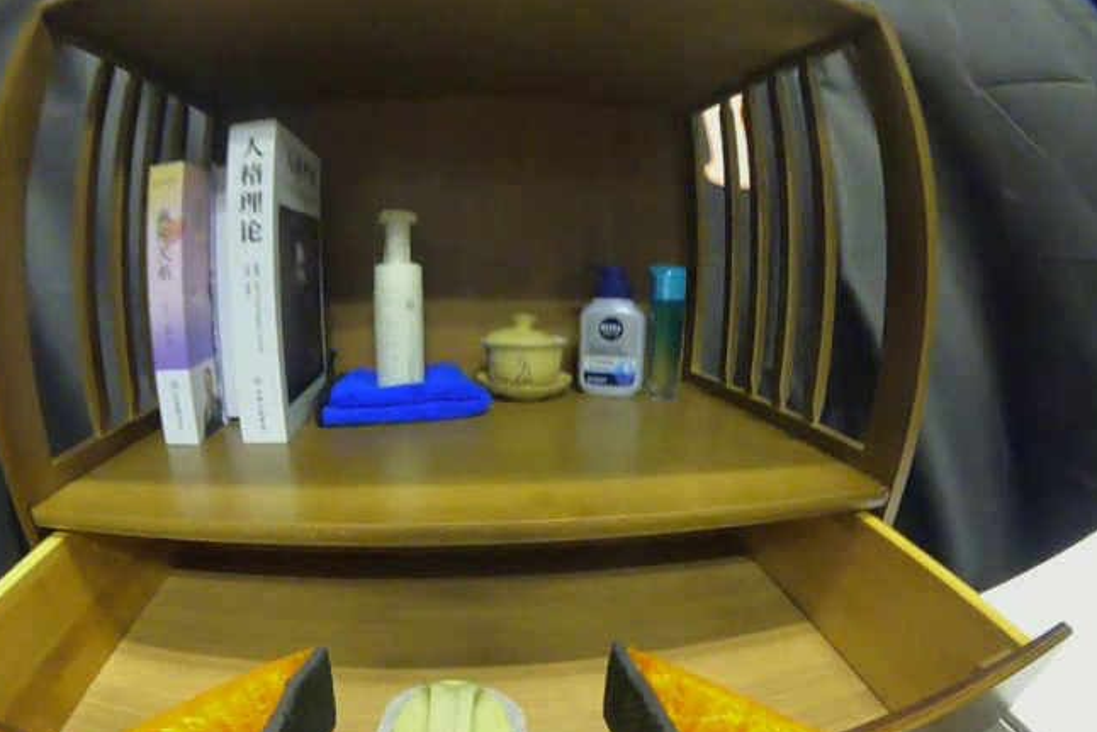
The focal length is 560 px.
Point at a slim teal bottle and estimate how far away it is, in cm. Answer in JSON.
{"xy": [666, 277], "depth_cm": 45.9}
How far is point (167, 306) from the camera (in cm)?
33.6
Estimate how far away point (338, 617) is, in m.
0.350
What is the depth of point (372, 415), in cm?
41.8
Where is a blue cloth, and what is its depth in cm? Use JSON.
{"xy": [440, 396], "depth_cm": 43.3}
